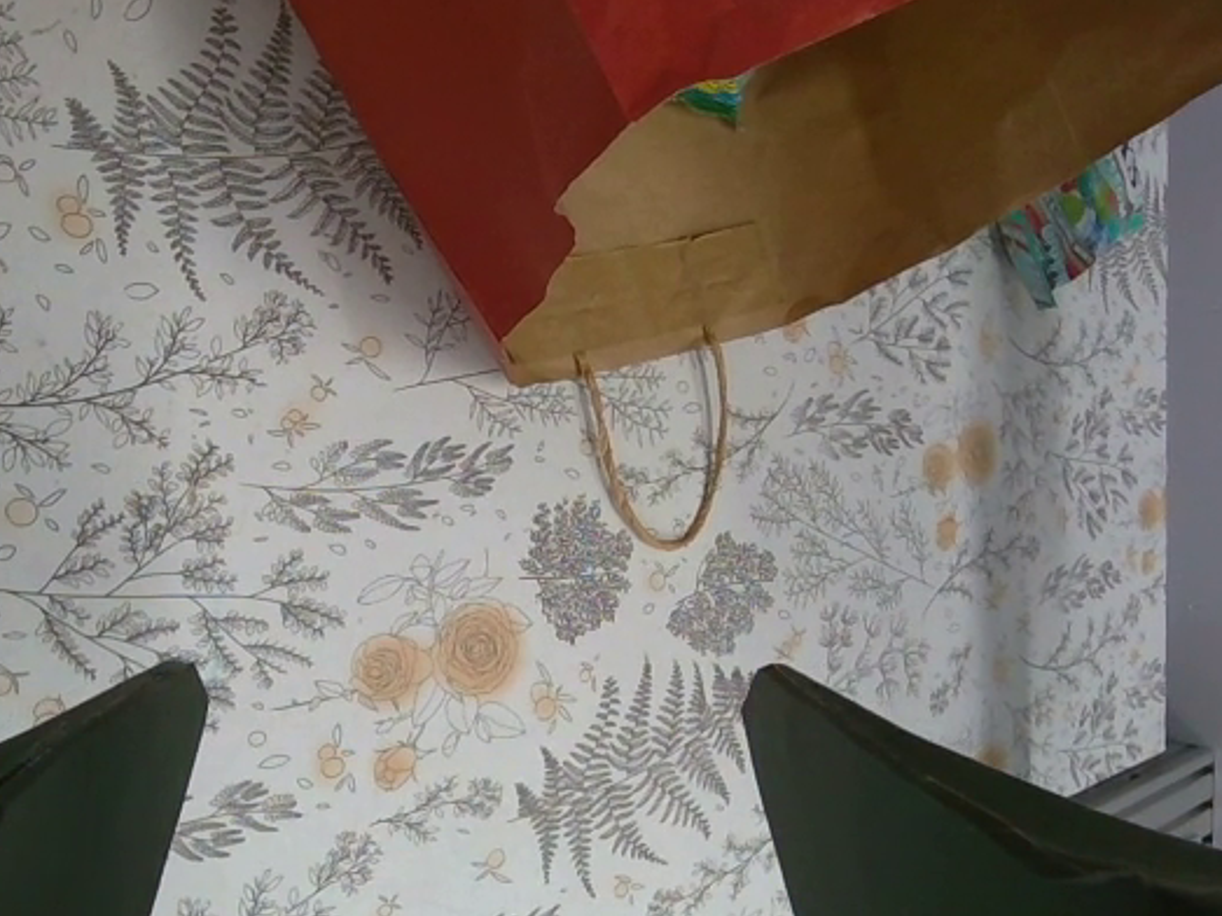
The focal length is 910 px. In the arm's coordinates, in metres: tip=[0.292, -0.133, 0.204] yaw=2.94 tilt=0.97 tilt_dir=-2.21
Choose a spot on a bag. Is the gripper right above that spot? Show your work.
Bag: at (611, 225)
Going straight down, the gripper lands at: (186, 603)
Offset right in the picture ≈ 0.179 m
Offset up in the picture ≈ 0.158 m
Picture right, in the arm's axes = (cos(yaw), sin(yaw)) = (cos(2.94), sin(2.94)) = (-0.980, 0.200)
Picture up, in the arm's axes = (-sin(yaw), cos(yaw)) = (-0.200, -0.980)
Move = offset right · picture right + offset up · picture up = 0.179 · (-0.980, 0.200) + 0.158 · (-0.200, -0.980) = (-0.207, -0.119) m
Target = tip + move = (0.292, -0.133) + (-0.207, -0.119) = (0.085, -0.252) m
Length of the move = √((-0.207)² + (-0.119)²) = 0.239 m
Lined up (within 0.02 m)? 0.239 ≥ 0.02, so no
